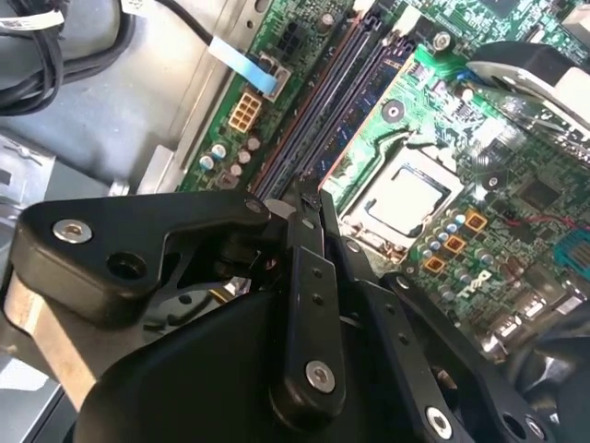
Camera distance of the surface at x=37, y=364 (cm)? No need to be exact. 7 cm or so.
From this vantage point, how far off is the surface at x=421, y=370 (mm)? About 75 mm from the camera.
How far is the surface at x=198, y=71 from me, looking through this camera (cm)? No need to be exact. That's 20 cm.
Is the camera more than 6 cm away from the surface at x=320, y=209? yes
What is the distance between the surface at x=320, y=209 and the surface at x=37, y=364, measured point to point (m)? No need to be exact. They're about 0.10 m apart.
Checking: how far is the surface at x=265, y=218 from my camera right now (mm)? About 110 mm.
